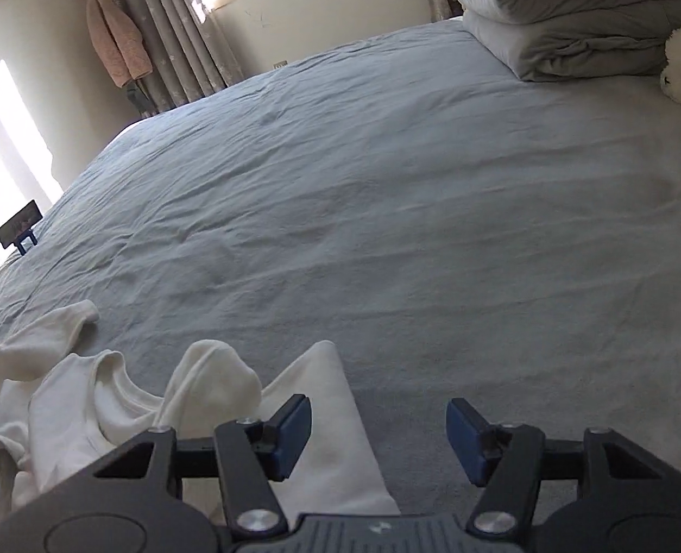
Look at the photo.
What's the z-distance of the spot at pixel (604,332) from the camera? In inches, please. 7.5 in.
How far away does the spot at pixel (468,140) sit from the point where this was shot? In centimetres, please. 40.0 cm.
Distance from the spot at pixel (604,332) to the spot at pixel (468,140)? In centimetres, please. 27.5 cm.
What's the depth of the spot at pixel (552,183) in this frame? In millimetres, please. 300 mm.
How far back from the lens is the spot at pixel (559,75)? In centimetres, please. 46.4 cm.
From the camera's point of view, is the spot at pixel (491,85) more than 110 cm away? No.
